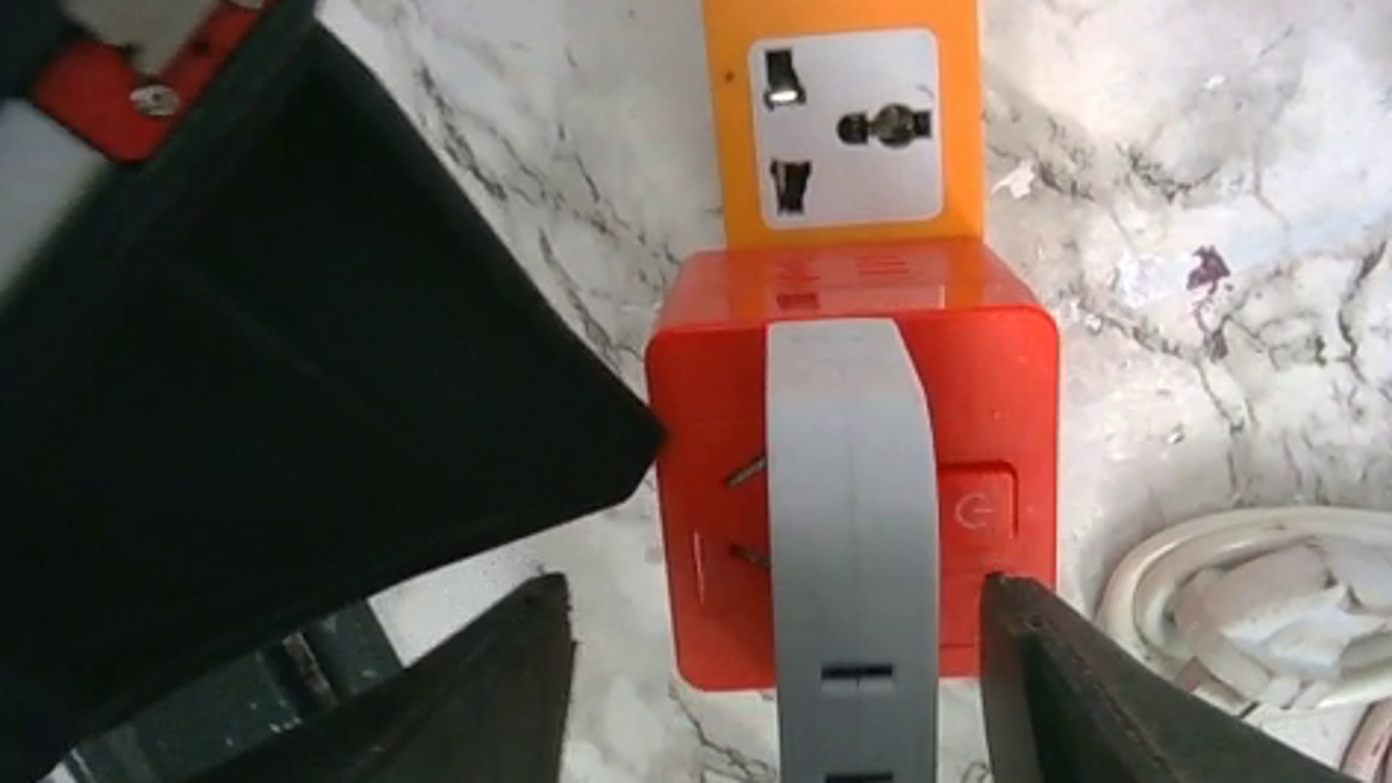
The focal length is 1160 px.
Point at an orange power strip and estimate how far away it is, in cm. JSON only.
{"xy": [828, 7], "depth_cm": 20.0}
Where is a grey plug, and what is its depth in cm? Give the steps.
Position in the image: (854, 619)
Opposite edges: (776, 621), (938, 617)
Span in the image = sqrt((938 - 776)**2 + (621 - 617)**2) = 162 px
True span ~ 1.6 cm
Distance from the camera = focal length * true span / span in the image = 1160 * 1.6 / 162 = 11.5 cm
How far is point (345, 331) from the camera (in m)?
0.12
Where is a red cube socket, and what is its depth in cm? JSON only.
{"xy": [731, 513], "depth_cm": 17.0}
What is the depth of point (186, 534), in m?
0.11
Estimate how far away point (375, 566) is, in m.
0.13
